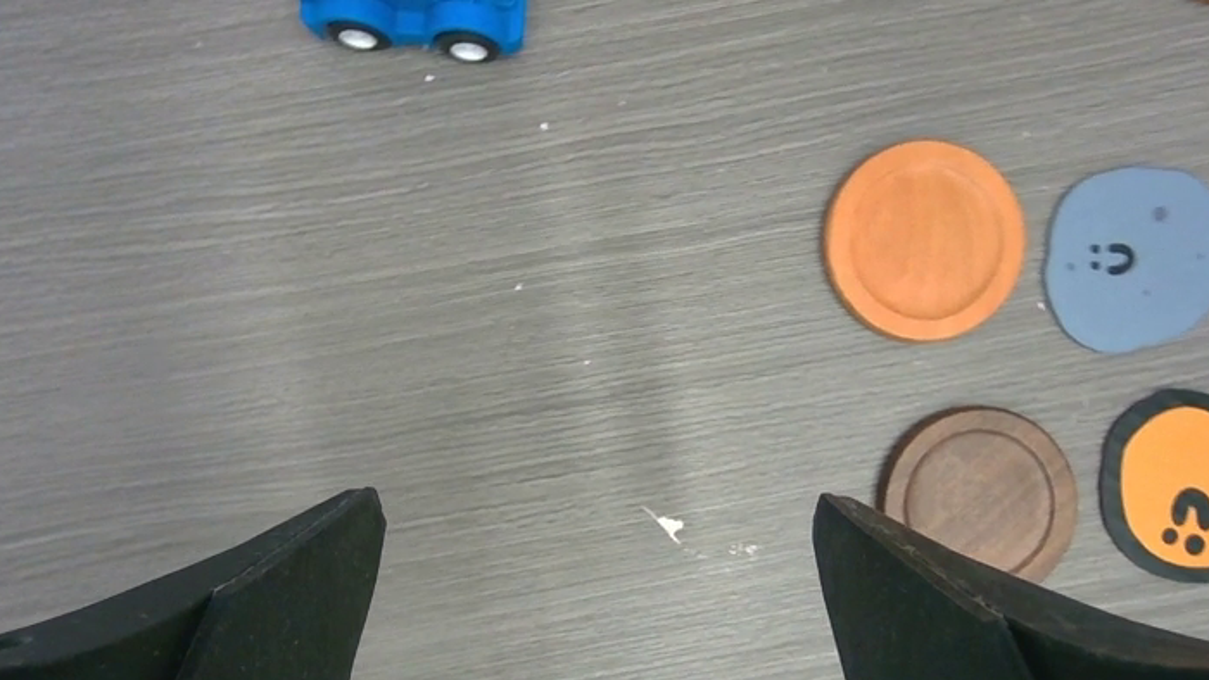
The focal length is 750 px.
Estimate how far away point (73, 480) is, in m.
0.336
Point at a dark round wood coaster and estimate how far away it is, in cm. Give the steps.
Location: (978, 482)
Edge pixels: (899, 445), (1075, 521)
Apparent span = √((1075 - 899)² + (521 - 445)²) = 192 px
Actual span ≈ 8.8 cm
Distance from the camera = focal length · actual span / apparent span = 750 · 8.8 / 192 = 34.4 cm
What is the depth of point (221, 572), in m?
0.098
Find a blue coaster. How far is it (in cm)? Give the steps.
Location: (1140, 237)
Edge pixels: (1136, 168), (1136, 349)
Apparent span = 349 - 168 = 181 px
Actual span ≈ 8.3 cm
Distance from the camera = focal length · actual span / apparent span = 750 · 8.3 / 181 = 34.4 cm
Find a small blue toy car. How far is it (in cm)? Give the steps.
Location: (474, 44)
Edge pixels: (313, 31), (524, 31)
Apparent span = 524 - 313 = 211 px
Actual span ≈ 9.1 cm
Distance from the camera = focal length · actual span / apparent span = 750 · 9.1 / 211 = 32.3 cm
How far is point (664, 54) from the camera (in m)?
0.334
